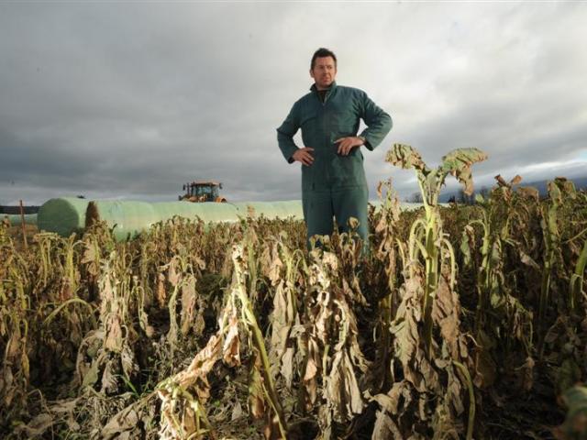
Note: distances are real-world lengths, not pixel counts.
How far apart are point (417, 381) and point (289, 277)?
624mm

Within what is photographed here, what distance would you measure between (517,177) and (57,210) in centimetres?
905

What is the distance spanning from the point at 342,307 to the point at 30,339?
82.7 inches

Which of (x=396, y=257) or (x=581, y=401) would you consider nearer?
(x=581, y=401)

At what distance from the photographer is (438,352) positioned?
138cm

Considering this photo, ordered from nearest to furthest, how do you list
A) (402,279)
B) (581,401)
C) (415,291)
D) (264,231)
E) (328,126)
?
(581,401) → (415,291) → (402,279) → (328,126) → (264,231)

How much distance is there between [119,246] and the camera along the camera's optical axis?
3.93m

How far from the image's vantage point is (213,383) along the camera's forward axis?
206 centimetres

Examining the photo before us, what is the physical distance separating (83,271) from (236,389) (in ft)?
8.30

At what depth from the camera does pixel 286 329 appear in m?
1.52

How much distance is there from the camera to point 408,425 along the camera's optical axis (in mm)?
1352

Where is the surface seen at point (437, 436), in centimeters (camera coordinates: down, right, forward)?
(74, 49, 126)

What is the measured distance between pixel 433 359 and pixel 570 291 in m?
1.09

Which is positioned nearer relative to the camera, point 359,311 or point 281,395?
point 281,395

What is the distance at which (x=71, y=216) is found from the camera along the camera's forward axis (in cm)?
809

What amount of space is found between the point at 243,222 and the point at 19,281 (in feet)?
5.19

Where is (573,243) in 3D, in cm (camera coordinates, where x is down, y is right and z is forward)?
(14, 169, 223)

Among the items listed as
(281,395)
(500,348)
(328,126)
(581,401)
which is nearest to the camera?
(581,401)

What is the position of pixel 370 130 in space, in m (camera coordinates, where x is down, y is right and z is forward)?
(-0.79, 0.68, 3.29)

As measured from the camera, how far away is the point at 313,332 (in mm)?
1331

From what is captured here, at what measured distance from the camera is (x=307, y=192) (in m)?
3.55

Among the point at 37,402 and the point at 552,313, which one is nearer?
the point at 37,402

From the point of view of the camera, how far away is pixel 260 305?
9.20 ft
